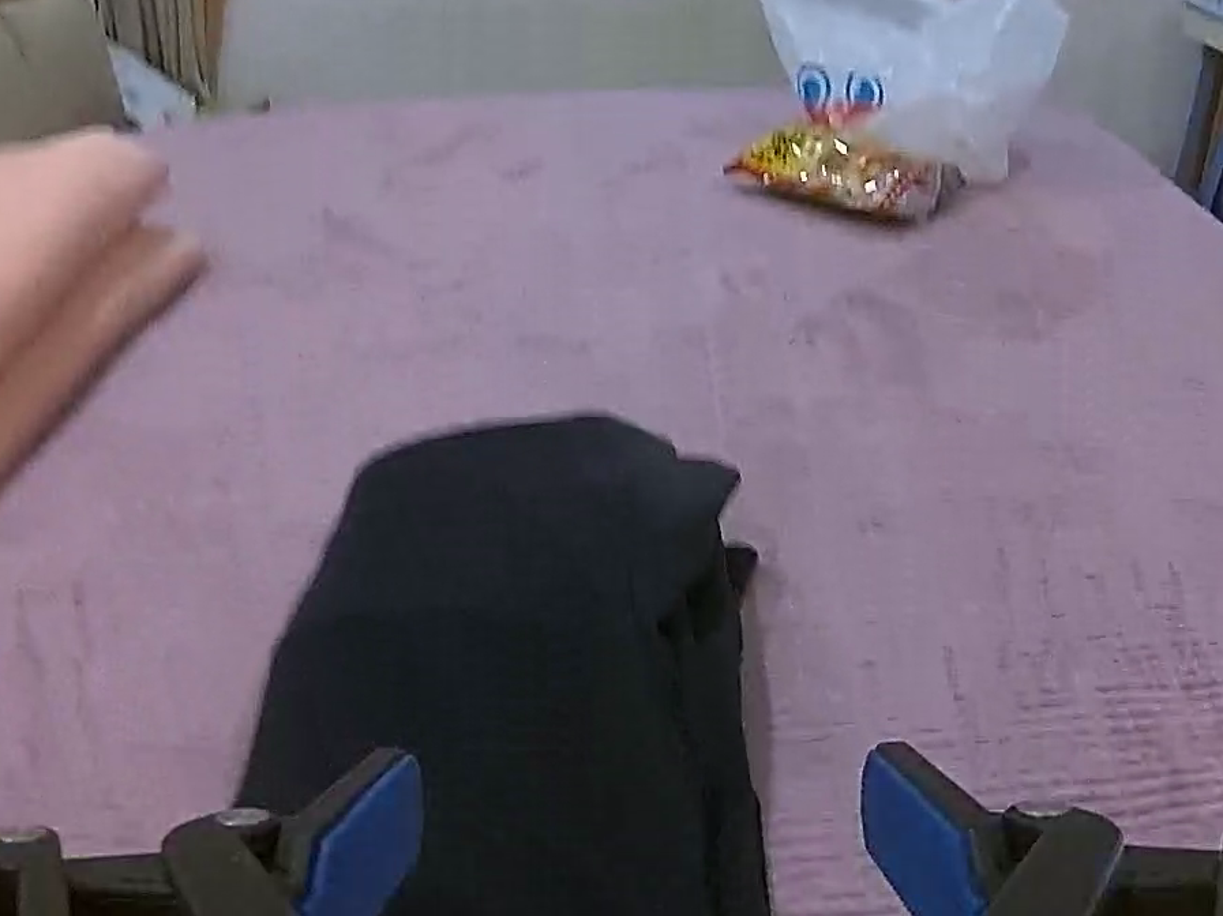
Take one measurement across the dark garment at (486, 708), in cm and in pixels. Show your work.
Actual size ≈ 25.1 cm
Edge pixels: (258, 727), (739, 689)
Apparent size = √((739 − 258)² + (727 − 689)²) = 482 px
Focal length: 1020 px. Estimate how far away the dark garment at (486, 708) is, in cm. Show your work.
Depth = focal length × actual size ÷ apparent size = 1020 × 25.1 ÷ 482 = 53.1 cm
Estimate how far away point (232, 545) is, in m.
0.67
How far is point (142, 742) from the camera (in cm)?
52.7
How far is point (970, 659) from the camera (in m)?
0.56
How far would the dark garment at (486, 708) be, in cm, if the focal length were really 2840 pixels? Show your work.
Depth = focal length × actual size ÷ apparent size = 2840 × 25.1 ÷ 482 = 147.9 cm
